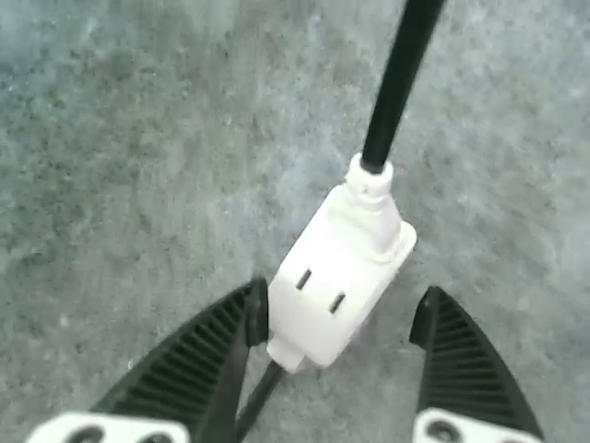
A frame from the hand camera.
- How much extra distance from the camera does pixel [394, 190] have compared with the white outlet socket at pixel [341, 277] in centimeters?
- ~2.0 centimetres
- the depth at pixel [147, 69] in centimeters?
- ~13.6 centimetres
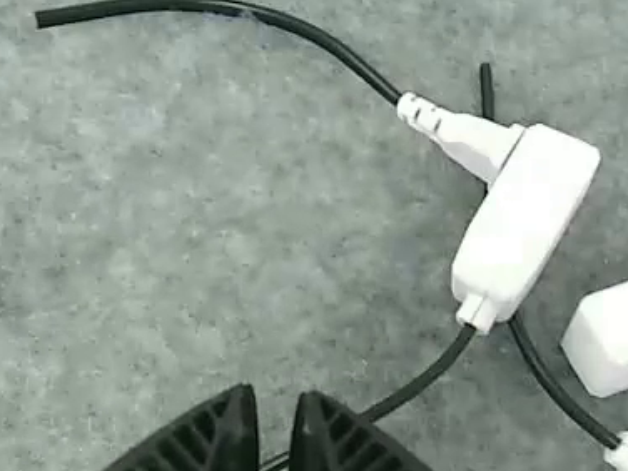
- How much extra distance from the camera does pixel [167, 0] have compared with pixel [378, 391] in centimeters?
- ~3.6 centimetres
- the depth at pixel [124, 199] in centimeters?
- ~23.0 centimetres
